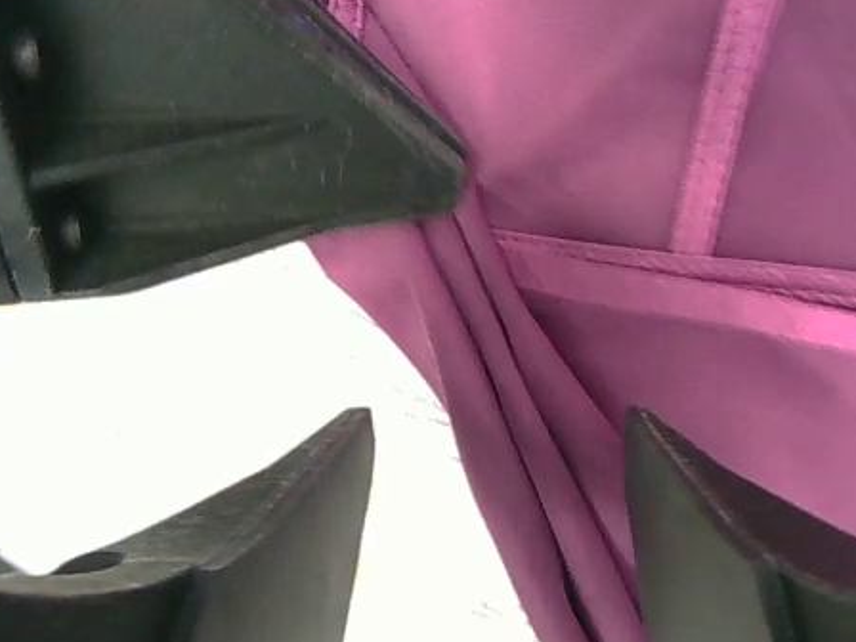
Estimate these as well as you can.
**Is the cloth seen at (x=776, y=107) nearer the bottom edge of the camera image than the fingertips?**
No.

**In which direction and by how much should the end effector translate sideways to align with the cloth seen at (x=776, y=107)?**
Right by 5.3 cm.

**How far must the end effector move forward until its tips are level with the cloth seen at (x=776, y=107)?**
4.2 cm.

